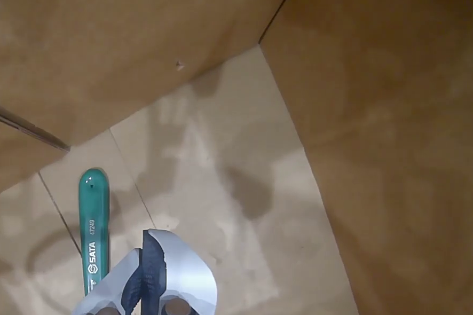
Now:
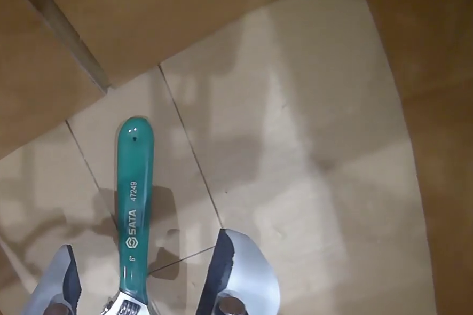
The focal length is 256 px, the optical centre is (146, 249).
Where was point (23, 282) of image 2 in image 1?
[3, 304]
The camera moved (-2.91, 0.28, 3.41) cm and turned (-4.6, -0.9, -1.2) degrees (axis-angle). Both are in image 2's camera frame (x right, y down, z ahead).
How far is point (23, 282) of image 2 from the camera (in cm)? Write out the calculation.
In image 1: (3, 304)
Lens distortion: small
With the camera's turn undone = (3, 304) rotated by (4.6, 0.9, 1.2) degrees = (9, 280)
Parallax in x = 9 - 23 = -14 px
Pixels from centre = 9 - 146 = -137 px
Depth = (focal length × move right - pixels from centre × move ahead) / parallax = (256 × (-2.91) - (-137) × 3.41) / (-14) = (-744.96 - (-467.17)) / (-14) = -277.79 / (-14) = 19.8 cm
